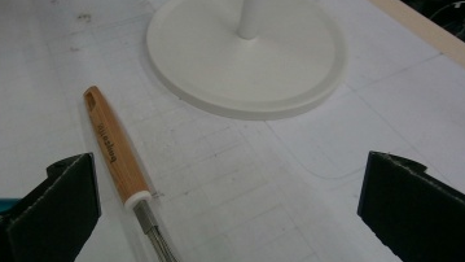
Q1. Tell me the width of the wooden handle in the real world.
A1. 0.8 inches

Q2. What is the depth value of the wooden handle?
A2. 7.8 inches

